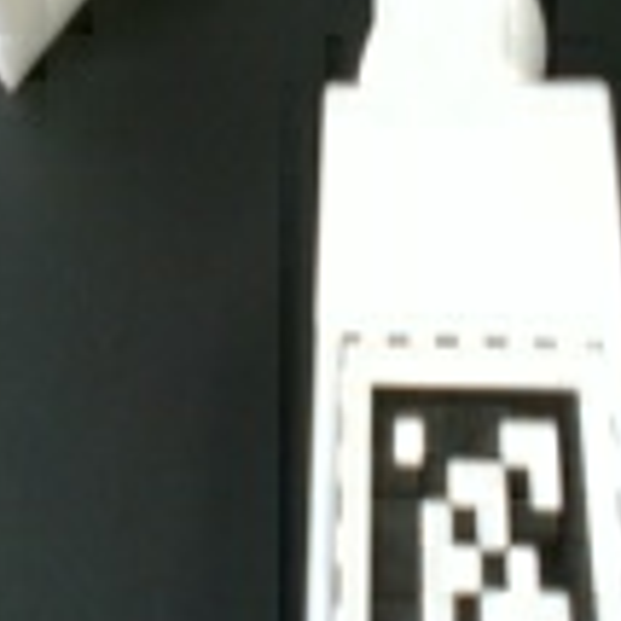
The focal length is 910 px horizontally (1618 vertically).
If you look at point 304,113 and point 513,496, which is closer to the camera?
point 513,496

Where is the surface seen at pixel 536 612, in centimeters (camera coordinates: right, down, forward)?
(1.9, 1.4, 7.7)

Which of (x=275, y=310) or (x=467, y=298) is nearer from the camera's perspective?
(x=467, y=298)

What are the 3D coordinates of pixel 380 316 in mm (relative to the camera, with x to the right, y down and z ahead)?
(7, 0, 89)

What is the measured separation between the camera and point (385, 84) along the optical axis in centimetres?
10.7

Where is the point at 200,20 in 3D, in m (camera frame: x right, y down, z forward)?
(-0.018, -0.026, 0.148)

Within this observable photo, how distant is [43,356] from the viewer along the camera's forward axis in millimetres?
127

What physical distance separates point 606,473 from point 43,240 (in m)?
0.09

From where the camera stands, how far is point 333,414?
85 millimetres

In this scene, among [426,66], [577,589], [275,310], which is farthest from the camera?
[275,310]

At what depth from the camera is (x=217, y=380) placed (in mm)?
124

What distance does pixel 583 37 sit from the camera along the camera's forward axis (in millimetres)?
142

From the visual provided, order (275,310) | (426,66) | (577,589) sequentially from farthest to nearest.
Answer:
(275,310) > (426,66) > (577,589)

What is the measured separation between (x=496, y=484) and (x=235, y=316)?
54 millimetres

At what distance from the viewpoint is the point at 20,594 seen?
0.11 meters

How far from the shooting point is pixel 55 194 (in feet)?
0.45

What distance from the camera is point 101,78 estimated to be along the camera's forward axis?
14.5 cm

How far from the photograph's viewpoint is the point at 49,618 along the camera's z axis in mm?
113

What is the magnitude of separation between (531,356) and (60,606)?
0.201 feet

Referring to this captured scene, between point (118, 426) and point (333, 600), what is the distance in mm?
52

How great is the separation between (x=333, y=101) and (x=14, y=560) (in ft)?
0.17

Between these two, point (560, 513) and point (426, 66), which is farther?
point (426, 66)
